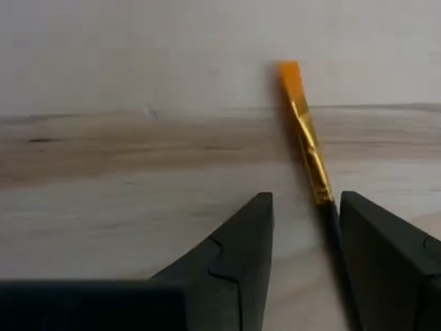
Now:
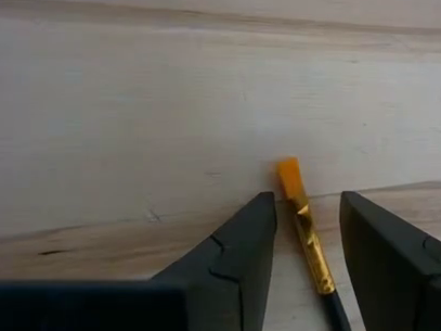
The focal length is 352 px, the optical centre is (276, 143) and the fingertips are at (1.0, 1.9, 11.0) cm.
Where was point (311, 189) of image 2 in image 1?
[311, 97]
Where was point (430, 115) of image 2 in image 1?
[426, 36]
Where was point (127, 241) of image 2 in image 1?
[122, 135]
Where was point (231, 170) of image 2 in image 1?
[231, 69]
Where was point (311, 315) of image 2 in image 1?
[308, 225]
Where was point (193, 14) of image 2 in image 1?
out of view
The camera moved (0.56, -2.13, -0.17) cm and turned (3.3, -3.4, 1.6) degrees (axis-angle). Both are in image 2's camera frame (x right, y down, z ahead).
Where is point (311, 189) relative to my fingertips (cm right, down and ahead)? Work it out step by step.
In image 1: (311, 97)
Lens distortion: small
Corrected for the turn = (311, 97) rotated by (-3.3, 3.4, -1.6) degrees = (331, 116)
Shift in y = 116 − 189 = -73 px
Pixels from centre = 116 − 143 = -27 px
Depth = (focal length × move down − pixels from centre × move ahead) / shift = (352 × (-2.13) − (-27) × (-0.17)) / (-73) = (-749.76 − 4.59) / (-73) = -754.35 / (-73) = 10.3 cm
Right of the camera = (x − centre x) × depth / focal length = (311 − 276) × 10.3 / 352 = 1.0 cm
Down from the camera = (y − centre y) × depth / focal length = (189 − 143) × 10.3 / 352 = 1.3 cm
From the fingertips = (right, down, depth) − fingertips = (1.0, 1.3, 10.3) − (1.0, 1.9, 11.0) = (0.0, -0.6, -0.7) cm
Between the fingers? yes
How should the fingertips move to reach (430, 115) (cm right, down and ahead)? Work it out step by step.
In image 1: (426, 36)
Lens distortion: small
Corrected for the turn = (426, 36) rotated by (-3.3, 3.4, -1.6) degrees = (446, 51)
Shift in y = 51 − 115 = -64 px
Pixels from centre = 51 − 143 = -92 px
Depth = (focal length × move down − pixels from centre × move ahead) / shift = (352 × (-2.13) − (-92) × (-0.17)) / (-64) = (-749.76 − 15.64) / (-64) = -765.4 / (-64) = 12.0 cm
Right of the camera = (x − centre x) × depth / focal length = (430 − 276) × 12.0 / 352 = 5.2 cm
Down from the camera = (y − centre y) × depth / focal length = (115 − 143) × 12.0 / 352 = -1.0 cm
From the fingertips = (right, down, depth) − fingertips = (5.2, -1.0, 12.0) − (1.0, 1.9, 11.0) = (4.2, -2.9, 1.0) cm
Between the fingers? no
